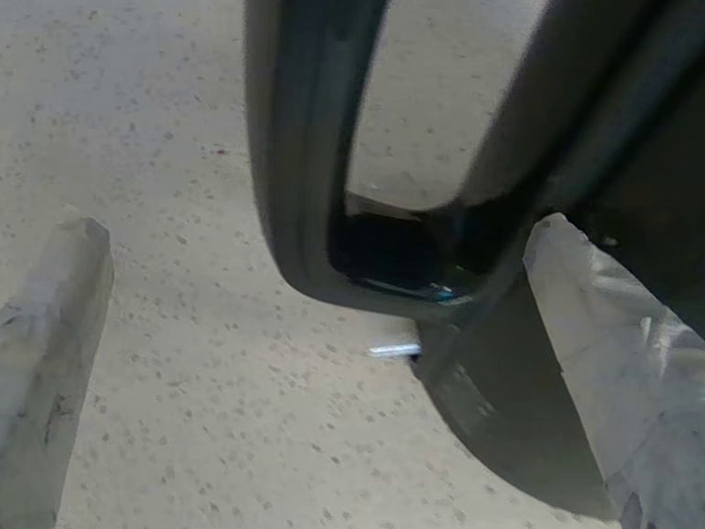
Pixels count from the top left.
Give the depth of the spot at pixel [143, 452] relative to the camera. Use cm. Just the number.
19.2

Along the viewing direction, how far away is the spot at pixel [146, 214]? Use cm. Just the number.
23.6

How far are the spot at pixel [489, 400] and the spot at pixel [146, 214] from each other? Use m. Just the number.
0.152

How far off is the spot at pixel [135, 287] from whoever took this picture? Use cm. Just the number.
22.1

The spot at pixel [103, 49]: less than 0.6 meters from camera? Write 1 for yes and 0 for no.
1

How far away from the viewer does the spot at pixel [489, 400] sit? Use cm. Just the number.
17.8

